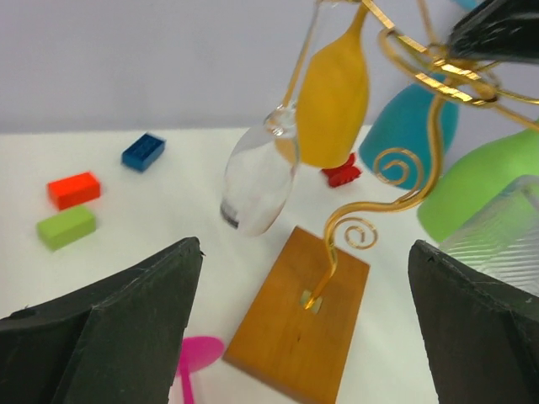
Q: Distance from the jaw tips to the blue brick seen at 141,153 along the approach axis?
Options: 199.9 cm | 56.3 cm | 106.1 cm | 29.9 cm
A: 29.9 cm
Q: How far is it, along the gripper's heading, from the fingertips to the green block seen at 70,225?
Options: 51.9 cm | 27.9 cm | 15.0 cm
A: 15.0 cm
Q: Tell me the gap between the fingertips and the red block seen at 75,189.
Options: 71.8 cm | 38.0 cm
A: 38.0 cm
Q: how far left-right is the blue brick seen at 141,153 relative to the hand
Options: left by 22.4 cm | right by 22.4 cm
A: left by 22.4 cm
